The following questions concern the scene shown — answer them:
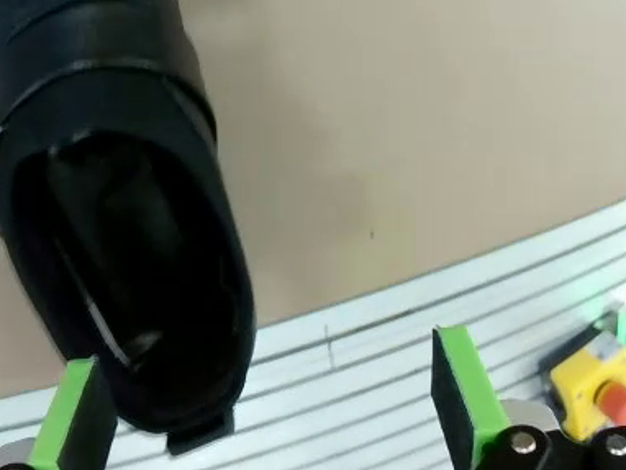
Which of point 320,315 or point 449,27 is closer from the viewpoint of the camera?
point 449,27

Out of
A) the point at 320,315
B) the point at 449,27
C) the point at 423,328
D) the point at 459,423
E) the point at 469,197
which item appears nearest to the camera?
the point at 459,423

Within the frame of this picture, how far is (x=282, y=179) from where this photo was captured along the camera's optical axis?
10.31 inches

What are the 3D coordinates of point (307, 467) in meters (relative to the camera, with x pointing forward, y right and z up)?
(0.507, -0.002, -0.208)

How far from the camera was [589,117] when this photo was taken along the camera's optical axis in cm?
30.5

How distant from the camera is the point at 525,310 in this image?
519 mm

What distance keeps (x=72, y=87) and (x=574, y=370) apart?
0.512 meters

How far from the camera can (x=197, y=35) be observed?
23.0 centimetres

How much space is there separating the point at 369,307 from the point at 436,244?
0.176 m

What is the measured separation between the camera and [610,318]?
55.5cm

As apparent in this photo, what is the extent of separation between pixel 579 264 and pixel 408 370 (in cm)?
19.0

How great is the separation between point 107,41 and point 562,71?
0.241 m

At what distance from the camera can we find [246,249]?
0.876ft

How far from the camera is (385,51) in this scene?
257 millimetres

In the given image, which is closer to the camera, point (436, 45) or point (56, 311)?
point (56, 311)

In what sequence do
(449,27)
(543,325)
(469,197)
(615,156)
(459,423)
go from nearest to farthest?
(459,423)
(449,27)
(469,197)
(615,156)
(543,325)

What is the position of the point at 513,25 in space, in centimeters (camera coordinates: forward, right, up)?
(27.2, 10.2, 10.2)

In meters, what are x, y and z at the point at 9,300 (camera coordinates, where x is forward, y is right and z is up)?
(0.241, -0.135, -0.031)

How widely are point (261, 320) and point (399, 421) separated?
28.8cm

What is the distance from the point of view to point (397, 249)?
0.292 meters

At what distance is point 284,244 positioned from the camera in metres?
0.272

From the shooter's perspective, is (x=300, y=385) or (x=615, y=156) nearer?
(x=615, y=156)

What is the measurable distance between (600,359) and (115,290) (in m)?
0.475
